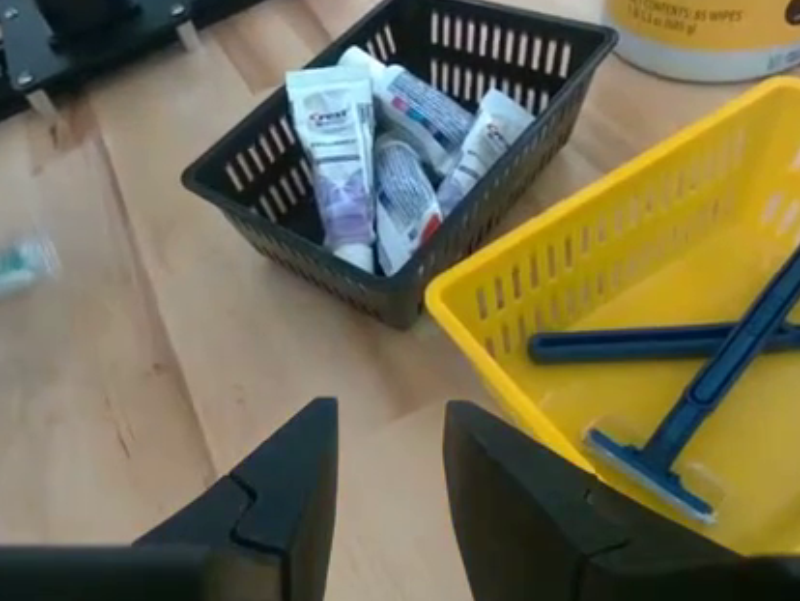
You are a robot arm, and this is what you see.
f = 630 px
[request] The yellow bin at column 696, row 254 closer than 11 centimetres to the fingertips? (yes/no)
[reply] no
